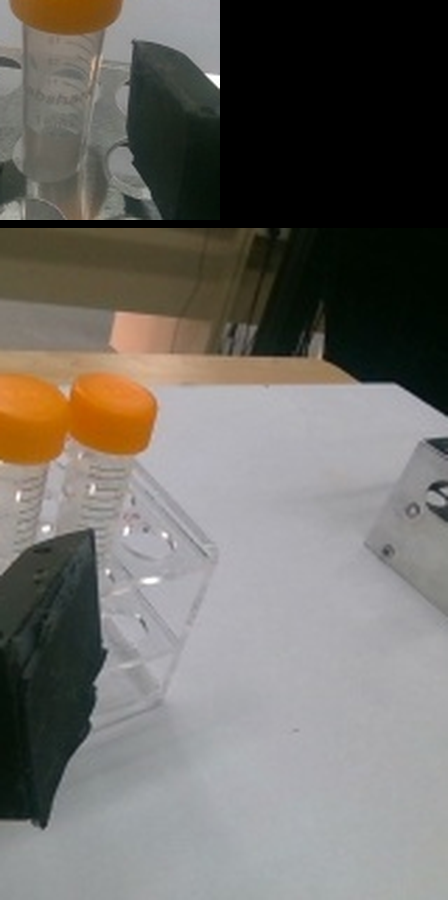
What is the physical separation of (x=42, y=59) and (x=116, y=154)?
0.028 metres

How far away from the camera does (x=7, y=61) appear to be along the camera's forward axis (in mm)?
137

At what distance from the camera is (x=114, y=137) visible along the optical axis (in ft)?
0.344

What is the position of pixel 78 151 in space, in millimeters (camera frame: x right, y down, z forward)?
(-8, 10, 109)

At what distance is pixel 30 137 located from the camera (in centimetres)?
10.5

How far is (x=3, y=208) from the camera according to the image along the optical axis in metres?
0.101

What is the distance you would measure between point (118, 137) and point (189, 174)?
26 millimetres

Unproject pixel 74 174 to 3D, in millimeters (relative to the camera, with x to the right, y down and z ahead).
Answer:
(-9, 16, 112)

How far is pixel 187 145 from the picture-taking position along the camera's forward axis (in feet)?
0.265

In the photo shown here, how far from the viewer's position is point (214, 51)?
0.261 metres

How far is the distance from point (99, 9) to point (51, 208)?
0.162ft

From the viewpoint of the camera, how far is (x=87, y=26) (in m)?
0.080

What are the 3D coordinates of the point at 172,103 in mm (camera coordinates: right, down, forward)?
(11, -1, 85)

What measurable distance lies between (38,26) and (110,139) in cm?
3.5

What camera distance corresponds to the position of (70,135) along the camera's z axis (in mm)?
103

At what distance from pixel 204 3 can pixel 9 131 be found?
21.0 cm

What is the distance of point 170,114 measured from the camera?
0.085 meters
